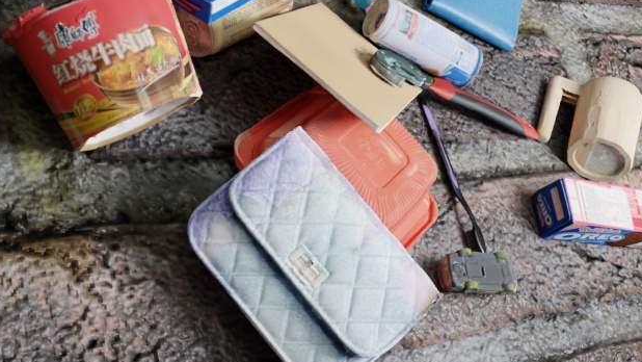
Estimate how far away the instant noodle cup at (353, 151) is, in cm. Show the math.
Opposite edges: (241, 132), (434, 223)
Real size across the view ≈ 20.1 cm
Apparent size = sqrt((434 - 241)^2 + (223 - 132)^2) = 213 px
Focal length ≈ 950 px
Distance from the camera = focal length * real size / apparent size = 950 * 20.1 / 213 = 89.6 cm
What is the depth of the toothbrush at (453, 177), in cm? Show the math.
Opposite edges: (419, 100), (482, 252)
Real size across the view ≈ 17.6 cm
Apparent size = sqrt((482 - 419)^2 + (252 - 100)^2) = 165 px
Distance from the camera = focal length * real size / apparent size = 950 * 17.6 / 165 = 101.3 cm
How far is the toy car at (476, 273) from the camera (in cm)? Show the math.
Opposite edges: (437, 270), (514, 272)
Real size across the view ≈ 7.8 cm
Apparent size = sqrt((514 - 437)^2 + (272 - 270)^2) = 77 px
Distance from the camera = focal length * real size / apparent size = 950 * 7.8 / 77 = 96.2 cm
